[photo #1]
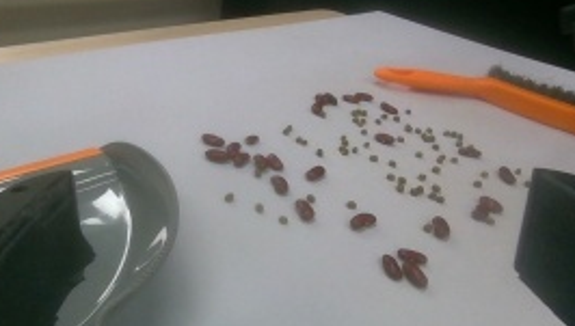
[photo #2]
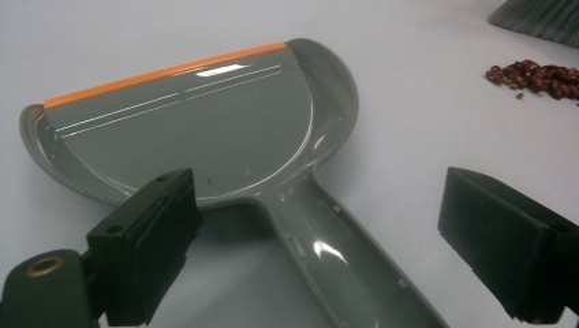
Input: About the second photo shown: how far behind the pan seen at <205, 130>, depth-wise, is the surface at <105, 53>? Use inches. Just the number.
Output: 2.0
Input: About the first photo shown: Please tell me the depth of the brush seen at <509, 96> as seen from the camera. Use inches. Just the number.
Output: 17.5
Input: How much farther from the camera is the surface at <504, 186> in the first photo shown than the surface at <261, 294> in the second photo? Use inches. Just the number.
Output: 7.6
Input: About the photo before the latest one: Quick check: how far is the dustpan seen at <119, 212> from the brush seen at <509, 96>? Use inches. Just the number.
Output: 14.4
